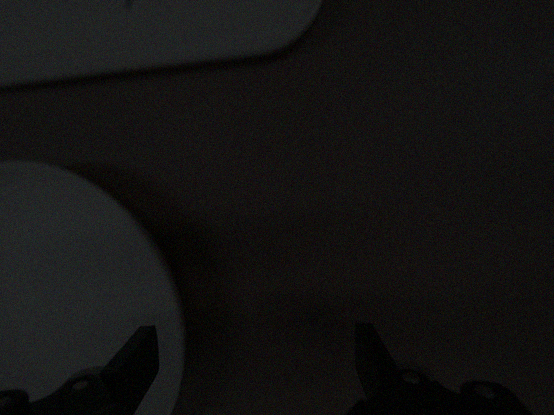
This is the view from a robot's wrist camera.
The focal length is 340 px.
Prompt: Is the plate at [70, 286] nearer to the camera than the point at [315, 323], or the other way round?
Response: Out of the point at [315, 323] and the plate at [70, 286], closest to the camera is the point at [315, 323].

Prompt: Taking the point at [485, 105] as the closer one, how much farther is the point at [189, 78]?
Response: The depth of the point at [189, 78] minus the depth of the point at [485, 105] comes out to 0.031 meters.

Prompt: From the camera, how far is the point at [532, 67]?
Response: The image puts the point at [532, 67] at a depth of 0.149 meters.

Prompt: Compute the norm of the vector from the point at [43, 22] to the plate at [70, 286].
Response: The plate at [70, 286] lies at a distance from the point at [43, 22] of about 0.164 meters.

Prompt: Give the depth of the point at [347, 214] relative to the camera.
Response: The camera is separated from the point at [347, 214] by 0.176 meters.

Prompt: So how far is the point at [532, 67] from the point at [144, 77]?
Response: The segment joining the point at [532, 67] and the point at [144, 77] has a length of 0.196 meters.

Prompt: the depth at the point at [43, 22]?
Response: The estimated depth of the point at [43, 22] from the camera is 0.199 meters.

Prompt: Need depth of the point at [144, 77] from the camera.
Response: The point at [144, 77] sits 0.192 meters from the camera.

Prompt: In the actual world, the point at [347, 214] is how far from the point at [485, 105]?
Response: The estimated distance from the point at [485, 105] to the point at [347, 214] is 0.082 meters.

